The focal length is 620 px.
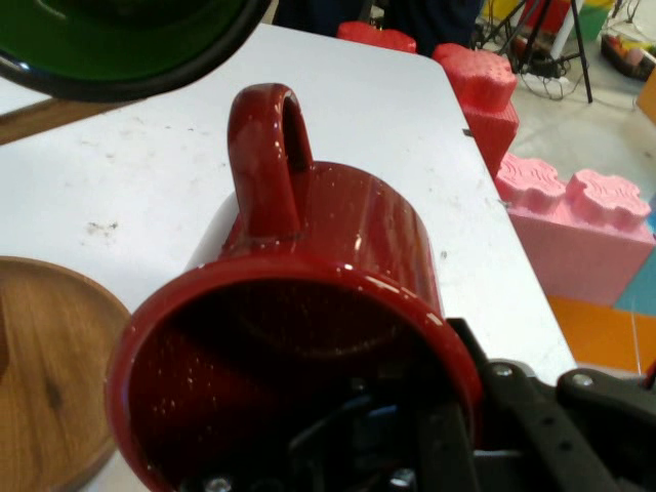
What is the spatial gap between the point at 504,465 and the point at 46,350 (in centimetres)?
26.1

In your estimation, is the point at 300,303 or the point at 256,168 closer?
the point at 256,168

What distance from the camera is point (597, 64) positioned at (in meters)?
3.02

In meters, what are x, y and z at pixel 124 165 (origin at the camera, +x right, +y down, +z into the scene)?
(-0.151, -0.059, 0.461)

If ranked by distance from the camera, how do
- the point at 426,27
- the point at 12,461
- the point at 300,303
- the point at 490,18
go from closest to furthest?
the point at 300,303 → the point at 12,461 → the point at 426,27 → the point at 490,18

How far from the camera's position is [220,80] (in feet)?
1.99

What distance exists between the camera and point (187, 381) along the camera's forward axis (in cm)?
17.4

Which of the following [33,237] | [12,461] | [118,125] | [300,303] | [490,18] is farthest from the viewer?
[490,18]

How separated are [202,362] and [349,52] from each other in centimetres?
61.8

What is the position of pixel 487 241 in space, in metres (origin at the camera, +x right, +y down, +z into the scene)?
(0.124, -0.003, 0.486)

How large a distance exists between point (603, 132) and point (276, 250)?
250.1cm

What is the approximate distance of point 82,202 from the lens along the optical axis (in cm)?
41.7

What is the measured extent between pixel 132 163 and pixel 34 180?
0.228ft

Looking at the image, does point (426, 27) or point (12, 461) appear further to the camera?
point (426, 27)

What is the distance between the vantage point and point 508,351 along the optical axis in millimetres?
391

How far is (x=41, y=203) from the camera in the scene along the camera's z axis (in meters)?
0.41

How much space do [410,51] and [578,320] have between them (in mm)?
591

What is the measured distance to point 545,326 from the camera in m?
0.42

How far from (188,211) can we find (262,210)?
12.40 inches

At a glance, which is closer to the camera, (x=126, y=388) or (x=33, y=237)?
(x=126, y=388)

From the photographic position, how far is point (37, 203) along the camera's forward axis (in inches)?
15.99

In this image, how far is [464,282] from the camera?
1.438ft

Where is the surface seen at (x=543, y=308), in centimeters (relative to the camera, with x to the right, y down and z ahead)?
(15.0, 4.4, 43.4)
